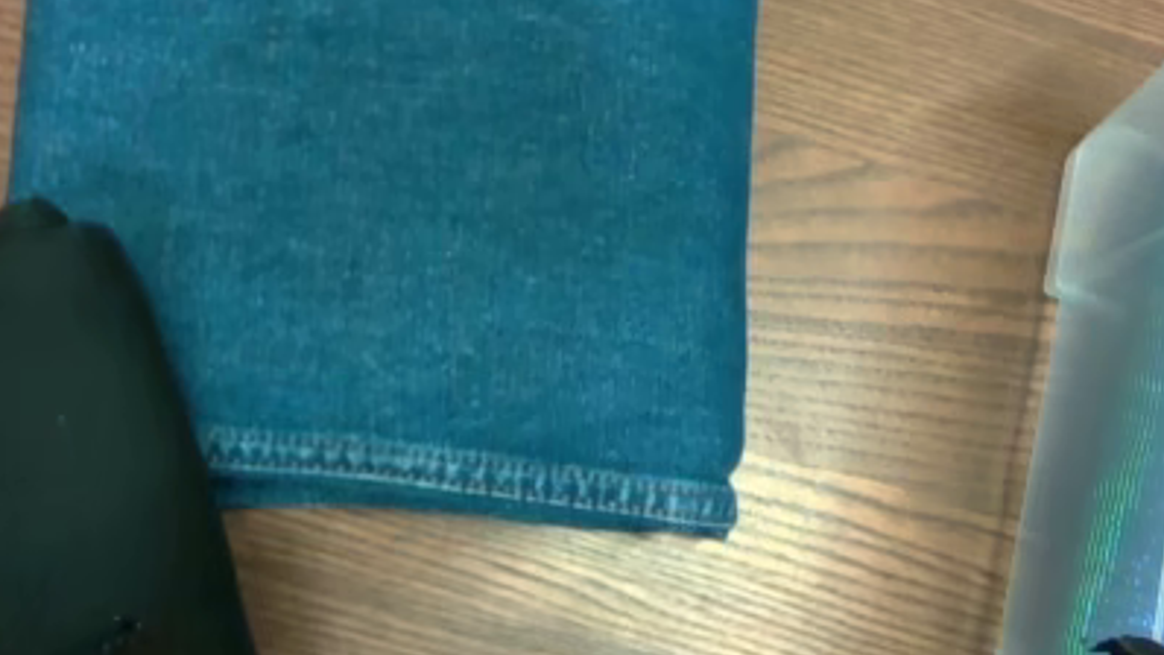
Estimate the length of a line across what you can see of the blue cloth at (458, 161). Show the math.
Physical size ≈ 21.8 cm
Edge pixels: (17, 146), (747, 171)
Apparent size = √((747 − 17)² + (171 − 146)²) = 730 px
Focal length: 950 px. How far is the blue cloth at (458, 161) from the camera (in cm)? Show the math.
Distance from the camera = focal length × physical size / apparent size = 950 × 21.8 / 730 = 28.4 cm
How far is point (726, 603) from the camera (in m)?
0.32
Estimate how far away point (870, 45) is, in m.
0.37
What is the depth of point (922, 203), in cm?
36.1
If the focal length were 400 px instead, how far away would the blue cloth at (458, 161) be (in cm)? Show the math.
Distance from the camera = focal length × physical size / apparent size = 400 × 21.8 / 730 = 11.9 cm
